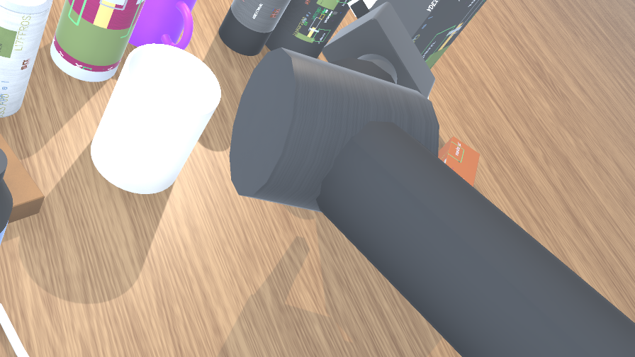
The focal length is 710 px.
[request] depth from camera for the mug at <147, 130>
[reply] Approximately 0.614 m.
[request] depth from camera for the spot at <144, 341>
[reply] Approximately 0.582 m.
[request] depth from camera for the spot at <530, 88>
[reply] Approximately 1.229 m.
